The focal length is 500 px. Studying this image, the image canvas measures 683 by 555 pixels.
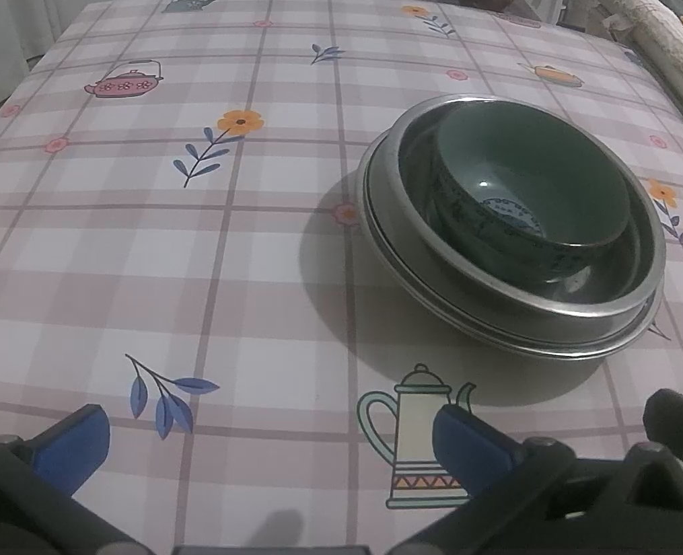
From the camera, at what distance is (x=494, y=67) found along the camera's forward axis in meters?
0.49

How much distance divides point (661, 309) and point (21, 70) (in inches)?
72.04

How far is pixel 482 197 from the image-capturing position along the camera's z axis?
0.30 metres

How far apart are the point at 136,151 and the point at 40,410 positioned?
21.1cm

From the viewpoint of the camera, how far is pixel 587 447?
22.6cm

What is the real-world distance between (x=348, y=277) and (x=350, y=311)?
0.02m

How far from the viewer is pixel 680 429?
13.5 centimetres

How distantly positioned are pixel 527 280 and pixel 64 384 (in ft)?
0.77

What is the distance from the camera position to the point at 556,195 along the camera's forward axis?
0.953 ft

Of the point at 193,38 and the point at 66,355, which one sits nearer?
the point at 66,355

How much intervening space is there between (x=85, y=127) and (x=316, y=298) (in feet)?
0.84

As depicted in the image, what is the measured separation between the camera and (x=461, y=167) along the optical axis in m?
0.29

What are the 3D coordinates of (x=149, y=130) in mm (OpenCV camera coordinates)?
(-148, -118, 362)

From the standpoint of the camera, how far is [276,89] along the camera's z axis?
16.20 inches

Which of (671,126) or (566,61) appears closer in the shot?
(671,126)

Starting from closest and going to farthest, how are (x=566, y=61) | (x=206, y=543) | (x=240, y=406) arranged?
(x=206, y=543) < (x=240, y=406) < (x=566, y=61)

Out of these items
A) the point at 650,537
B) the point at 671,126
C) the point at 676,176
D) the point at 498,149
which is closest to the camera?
the point at 650,537

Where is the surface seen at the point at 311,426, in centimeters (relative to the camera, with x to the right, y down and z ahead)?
(-1.3, 6.8, 22.2)

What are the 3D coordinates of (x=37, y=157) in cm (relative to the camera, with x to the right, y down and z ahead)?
(-23.6, -9.8, 33.4)

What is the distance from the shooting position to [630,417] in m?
0.24

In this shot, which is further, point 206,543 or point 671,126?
point 671,126

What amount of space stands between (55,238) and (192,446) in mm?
168

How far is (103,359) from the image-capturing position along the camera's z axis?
230mm
